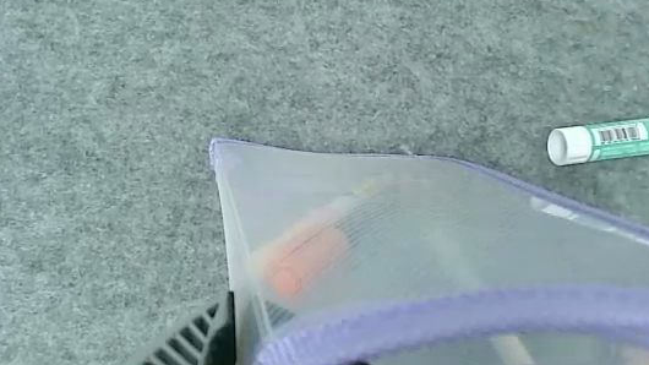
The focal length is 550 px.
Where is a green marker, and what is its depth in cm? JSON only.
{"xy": [610, 140], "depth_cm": 28.6}
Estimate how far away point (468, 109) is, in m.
0.31
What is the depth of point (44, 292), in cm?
27.7
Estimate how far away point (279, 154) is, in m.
0.29
